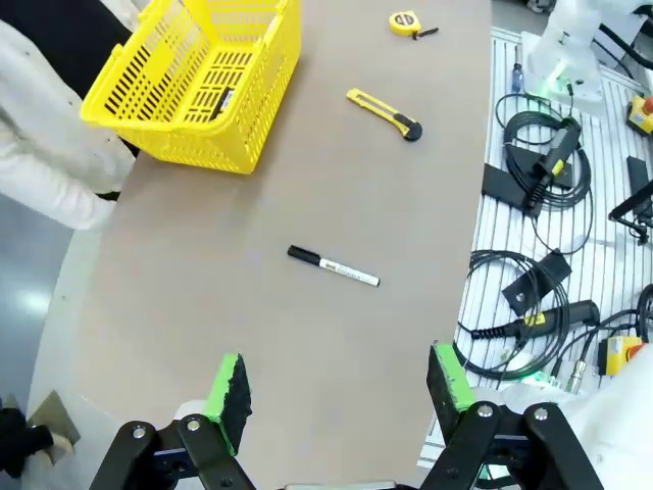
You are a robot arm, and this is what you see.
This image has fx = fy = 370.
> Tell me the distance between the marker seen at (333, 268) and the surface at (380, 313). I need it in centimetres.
9.0 cm
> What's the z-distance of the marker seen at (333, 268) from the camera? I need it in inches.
20.2 in
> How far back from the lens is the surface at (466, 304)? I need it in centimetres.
61.7 cm
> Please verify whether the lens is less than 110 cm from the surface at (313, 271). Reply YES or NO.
YES
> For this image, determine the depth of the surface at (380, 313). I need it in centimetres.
49.4 cm
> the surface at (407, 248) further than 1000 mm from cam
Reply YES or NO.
NO
